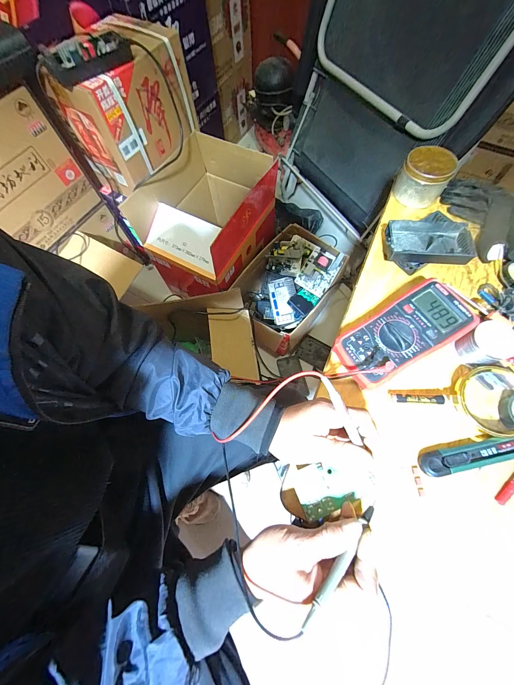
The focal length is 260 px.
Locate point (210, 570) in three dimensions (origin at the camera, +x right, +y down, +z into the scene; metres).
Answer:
(-0.049, 0.241, 0.278)

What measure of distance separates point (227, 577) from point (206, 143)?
40.59 inches

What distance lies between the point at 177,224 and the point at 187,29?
62.0cm

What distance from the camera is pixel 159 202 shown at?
0.786 metres

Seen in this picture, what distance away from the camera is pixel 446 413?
1.161 ft

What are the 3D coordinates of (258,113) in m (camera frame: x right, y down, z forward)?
(0.008, -0.985, 1.127)

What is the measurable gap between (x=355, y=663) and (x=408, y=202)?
110.6cm

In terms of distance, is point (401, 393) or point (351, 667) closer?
point (401, 393)

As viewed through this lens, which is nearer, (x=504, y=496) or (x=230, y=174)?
(x=504, y=496)

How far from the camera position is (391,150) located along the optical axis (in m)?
0.700

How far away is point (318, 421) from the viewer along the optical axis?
295mm

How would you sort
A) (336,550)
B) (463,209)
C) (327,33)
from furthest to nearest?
(327,33)
(463,209)
(336,550)

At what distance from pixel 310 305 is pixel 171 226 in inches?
19.23

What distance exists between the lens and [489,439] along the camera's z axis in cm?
33.9

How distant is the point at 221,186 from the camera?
0.950 meters

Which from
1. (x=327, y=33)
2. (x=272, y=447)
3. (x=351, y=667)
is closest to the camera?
(x=272, y=447)

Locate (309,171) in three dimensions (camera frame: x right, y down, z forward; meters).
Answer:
(0.191, -0.624, 0.958)

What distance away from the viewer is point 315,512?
0.985 ft

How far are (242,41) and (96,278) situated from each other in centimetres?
140.9

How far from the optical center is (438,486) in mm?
329

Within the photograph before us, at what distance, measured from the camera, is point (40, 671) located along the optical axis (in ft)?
0.734

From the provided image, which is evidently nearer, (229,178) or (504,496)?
(504,496)

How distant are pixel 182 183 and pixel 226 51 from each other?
662mm
